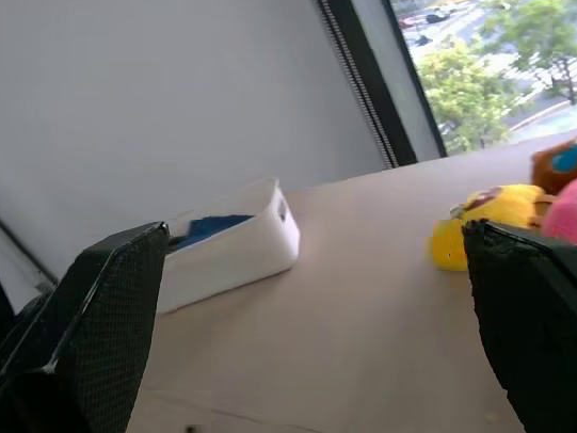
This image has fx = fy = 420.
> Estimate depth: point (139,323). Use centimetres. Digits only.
8.0
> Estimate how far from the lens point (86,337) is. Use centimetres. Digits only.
6.1
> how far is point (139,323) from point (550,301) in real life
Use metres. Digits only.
0.071
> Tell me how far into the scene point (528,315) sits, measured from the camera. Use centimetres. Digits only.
7.5
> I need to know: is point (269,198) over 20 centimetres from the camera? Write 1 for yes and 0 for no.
1
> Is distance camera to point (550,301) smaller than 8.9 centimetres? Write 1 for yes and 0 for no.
1
